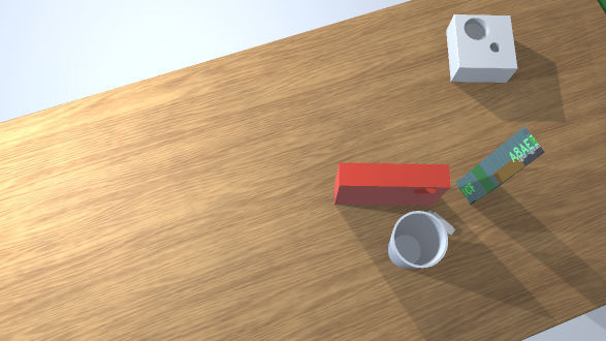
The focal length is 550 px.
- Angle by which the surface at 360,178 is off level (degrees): 0°
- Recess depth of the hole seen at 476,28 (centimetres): 1.8 cm
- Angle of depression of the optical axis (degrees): 74°
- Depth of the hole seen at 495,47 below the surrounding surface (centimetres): 1.9 cm
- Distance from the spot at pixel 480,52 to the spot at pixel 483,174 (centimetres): 20.8 cm
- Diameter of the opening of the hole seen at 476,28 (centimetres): 4.1 cm
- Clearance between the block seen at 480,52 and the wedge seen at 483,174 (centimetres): 14.8 cm
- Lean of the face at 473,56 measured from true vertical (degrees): 90°
